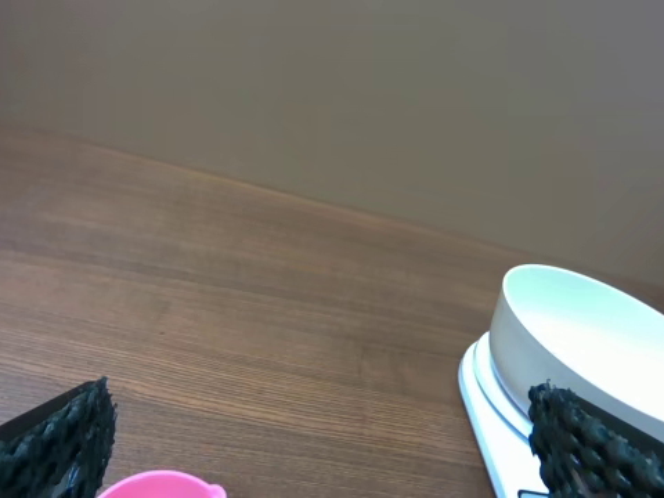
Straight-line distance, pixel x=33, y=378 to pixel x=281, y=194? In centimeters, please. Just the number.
38.8
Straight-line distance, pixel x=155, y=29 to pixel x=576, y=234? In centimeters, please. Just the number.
62.7
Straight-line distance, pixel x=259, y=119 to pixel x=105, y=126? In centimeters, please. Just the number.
20.0
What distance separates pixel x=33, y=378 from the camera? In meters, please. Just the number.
0.272
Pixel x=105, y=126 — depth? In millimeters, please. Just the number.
578
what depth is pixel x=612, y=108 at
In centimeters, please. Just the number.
56.5
